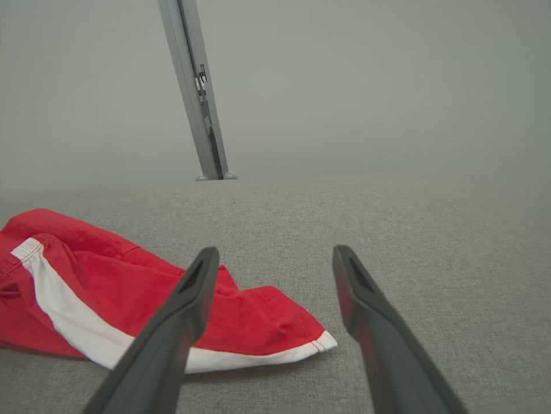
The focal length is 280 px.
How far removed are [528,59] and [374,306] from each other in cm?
75.7

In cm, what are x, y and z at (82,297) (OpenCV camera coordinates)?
(-15.5, 7.3, 21.8)

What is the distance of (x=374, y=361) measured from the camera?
0.067 m

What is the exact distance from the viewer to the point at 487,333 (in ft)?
0.677

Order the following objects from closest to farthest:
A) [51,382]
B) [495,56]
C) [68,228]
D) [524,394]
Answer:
[524,394], [51,382], [68,228], [495,56]

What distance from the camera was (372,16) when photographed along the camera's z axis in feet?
1.862

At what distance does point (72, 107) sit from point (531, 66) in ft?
3.384

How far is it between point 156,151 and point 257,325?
693 millimetres

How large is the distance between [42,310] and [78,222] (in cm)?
11.0

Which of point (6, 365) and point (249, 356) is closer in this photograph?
point (249, 356)

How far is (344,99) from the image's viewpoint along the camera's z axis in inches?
25.75

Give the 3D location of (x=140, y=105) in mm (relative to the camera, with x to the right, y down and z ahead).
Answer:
(-328, -244, 697)

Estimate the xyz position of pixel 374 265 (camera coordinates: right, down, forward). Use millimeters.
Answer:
(95, 57, 271)

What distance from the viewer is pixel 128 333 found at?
20.1cm

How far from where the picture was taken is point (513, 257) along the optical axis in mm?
273

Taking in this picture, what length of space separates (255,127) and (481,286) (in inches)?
23.14

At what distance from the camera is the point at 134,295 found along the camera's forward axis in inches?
8.60

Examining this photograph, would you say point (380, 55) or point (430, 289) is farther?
point (380, 55)

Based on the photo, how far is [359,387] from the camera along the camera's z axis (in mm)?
183

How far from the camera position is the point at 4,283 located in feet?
0.729

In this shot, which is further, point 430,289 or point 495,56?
point 495,56

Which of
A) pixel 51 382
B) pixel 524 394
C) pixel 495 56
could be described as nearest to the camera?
pixel 524 394

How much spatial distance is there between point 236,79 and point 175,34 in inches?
5.92
